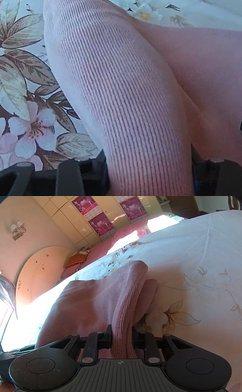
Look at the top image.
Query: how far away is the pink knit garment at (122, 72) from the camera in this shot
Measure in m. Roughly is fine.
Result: 0.14
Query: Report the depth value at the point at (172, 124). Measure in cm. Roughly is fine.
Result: 13
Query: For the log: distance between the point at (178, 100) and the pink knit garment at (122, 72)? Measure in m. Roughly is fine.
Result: 0.03
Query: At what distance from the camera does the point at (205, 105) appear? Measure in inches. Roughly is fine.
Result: 8
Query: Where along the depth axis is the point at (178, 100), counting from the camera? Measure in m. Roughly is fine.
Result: 0.14
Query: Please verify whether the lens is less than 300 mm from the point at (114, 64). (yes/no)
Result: Yes
